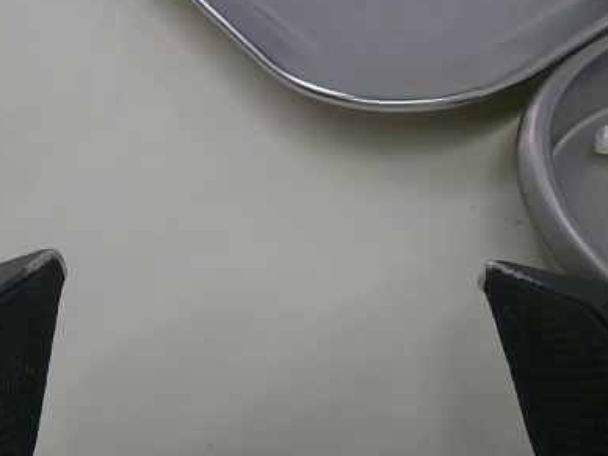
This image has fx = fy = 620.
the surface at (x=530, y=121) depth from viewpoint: 5.6 inches
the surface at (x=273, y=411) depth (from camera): 5.4 inches
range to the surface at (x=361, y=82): 6.7 inches
